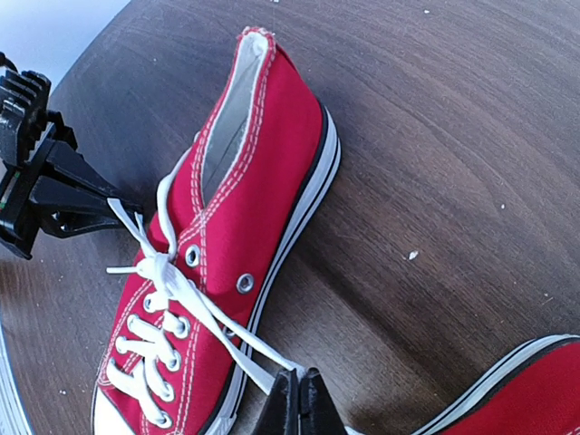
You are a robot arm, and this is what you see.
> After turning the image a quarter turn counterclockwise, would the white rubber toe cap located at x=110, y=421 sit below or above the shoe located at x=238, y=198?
Below.
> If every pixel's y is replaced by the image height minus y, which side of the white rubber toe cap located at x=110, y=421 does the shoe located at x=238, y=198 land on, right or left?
Right.
